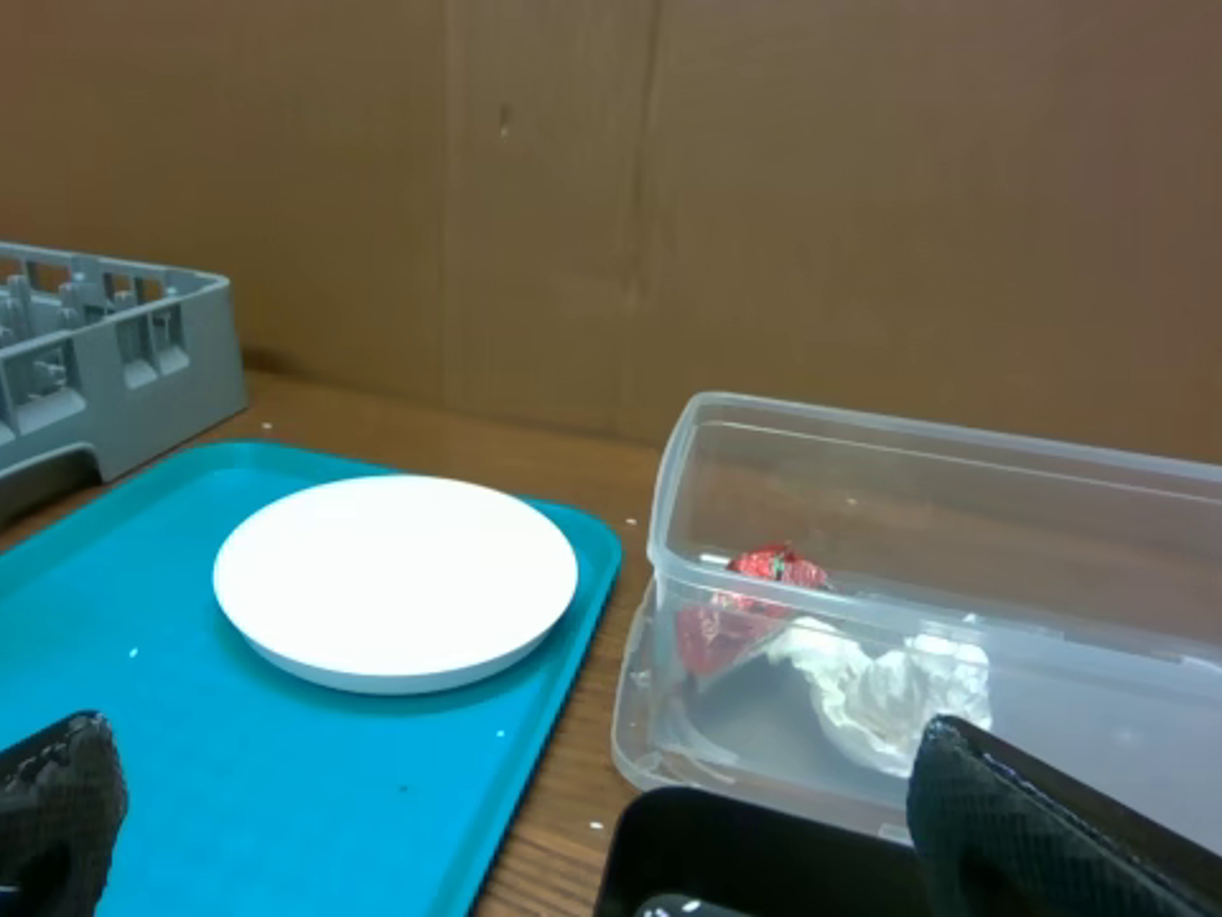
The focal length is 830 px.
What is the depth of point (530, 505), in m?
0.51
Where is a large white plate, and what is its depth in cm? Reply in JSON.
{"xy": [398, 574], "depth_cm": 44.7}
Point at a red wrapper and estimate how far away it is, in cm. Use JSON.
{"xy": [726, 627], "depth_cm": 30.3}
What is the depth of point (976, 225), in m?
0.51
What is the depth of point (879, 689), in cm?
29.1
